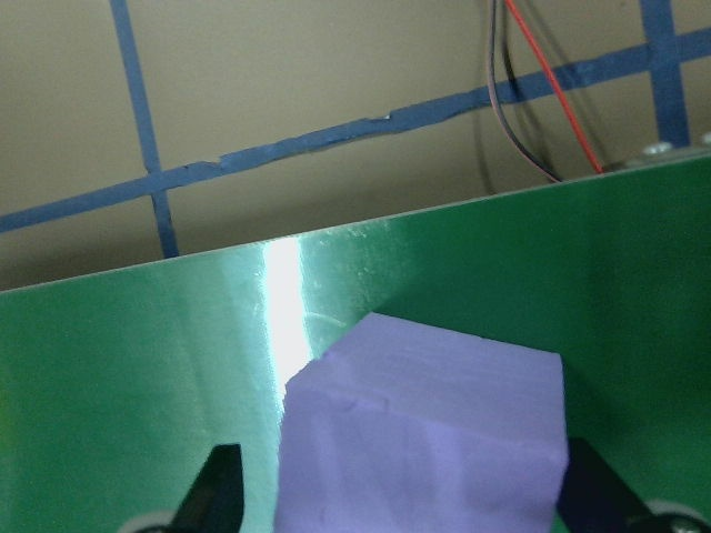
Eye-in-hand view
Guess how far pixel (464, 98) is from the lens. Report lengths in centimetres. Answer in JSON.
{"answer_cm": 21.5}
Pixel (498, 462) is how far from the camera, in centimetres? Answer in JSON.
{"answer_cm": 11.4}
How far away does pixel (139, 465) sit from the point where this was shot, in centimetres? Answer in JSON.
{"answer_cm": 20.9}
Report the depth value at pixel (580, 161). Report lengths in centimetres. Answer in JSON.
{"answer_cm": 20.4}
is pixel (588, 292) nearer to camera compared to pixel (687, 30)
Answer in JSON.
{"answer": true}
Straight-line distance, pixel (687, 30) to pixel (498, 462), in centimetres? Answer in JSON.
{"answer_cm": 17.2}
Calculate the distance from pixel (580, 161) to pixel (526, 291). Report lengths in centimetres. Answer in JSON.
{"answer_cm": 8.1}
